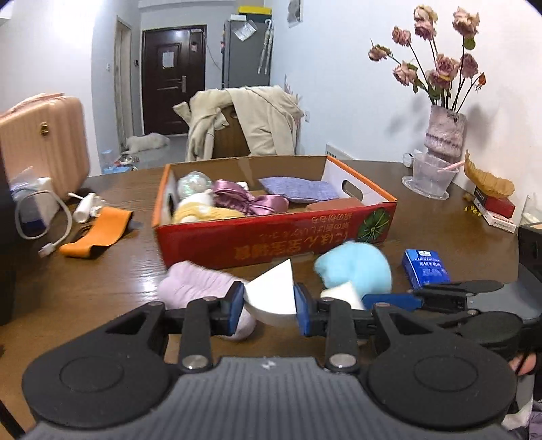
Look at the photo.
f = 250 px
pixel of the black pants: black pants not visible
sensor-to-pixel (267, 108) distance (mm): 1081
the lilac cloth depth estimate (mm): 443
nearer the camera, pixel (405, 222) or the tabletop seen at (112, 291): tabletop seen at (112, 291)
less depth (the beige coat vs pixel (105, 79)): beige coat
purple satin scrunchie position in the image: (251, 200)
